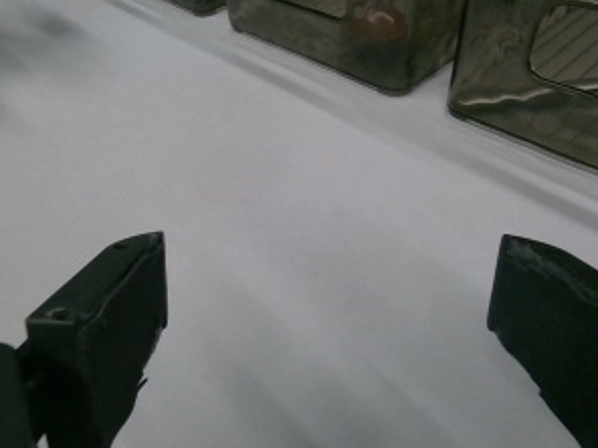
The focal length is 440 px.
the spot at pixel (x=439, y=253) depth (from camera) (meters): 0.160
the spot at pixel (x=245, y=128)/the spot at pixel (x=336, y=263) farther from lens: spot at pixel (x=245, y=128)
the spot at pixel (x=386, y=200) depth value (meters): 0.181
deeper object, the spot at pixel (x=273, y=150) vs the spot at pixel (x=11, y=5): spot at pixel (x=11, y=5)
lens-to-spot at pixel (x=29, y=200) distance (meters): 0.202
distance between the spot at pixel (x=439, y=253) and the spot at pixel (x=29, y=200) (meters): 0.184
